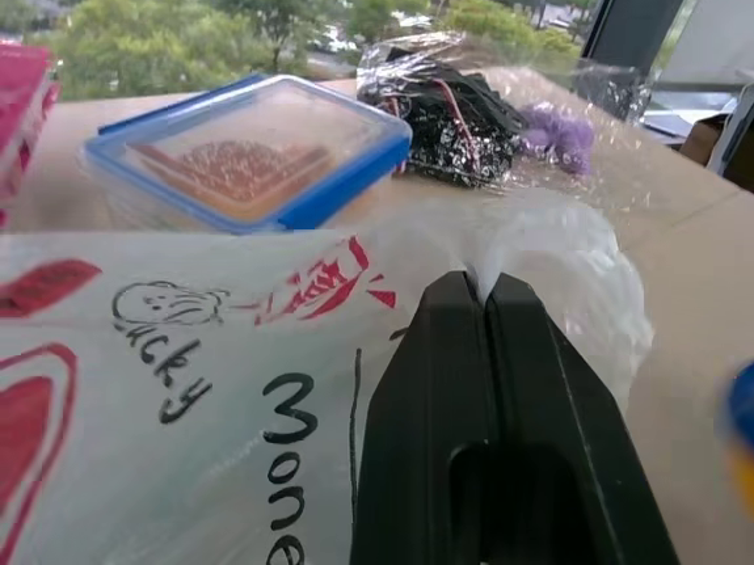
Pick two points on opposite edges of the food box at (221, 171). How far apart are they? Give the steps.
Physical span ~ 20.6 cm
Edge pixels: (109, 202), (404, 122)
Span in the image = sqrt((404 - 109)**2 + (202 - 122)**2) = 306 px
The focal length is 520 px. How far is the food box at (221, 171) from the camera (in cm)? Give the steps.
Distance from the camera = focal length * physical span / span in the image = 520 * 20.6 / 306 = 35.0 cm
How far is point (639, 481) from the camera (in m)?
0.057
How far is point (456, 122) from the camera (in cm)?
47.6
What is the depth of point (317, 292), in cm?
12.5
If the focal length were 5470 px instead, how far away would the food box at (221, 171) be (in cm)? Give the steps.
Distance from the camera = focal length * physical span / span in the image = 5470 * 20.6 / 306 = 368.2 cm
